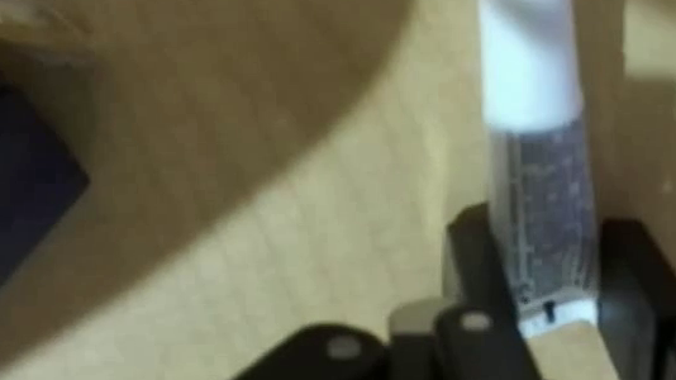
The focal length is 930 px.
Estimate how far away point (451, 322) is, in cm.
12.8
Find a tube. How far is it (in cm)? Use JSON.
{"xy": [541, 156], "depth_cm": 15.2}
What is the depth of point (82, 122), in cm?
16.6
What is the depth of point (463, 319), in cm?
12.8
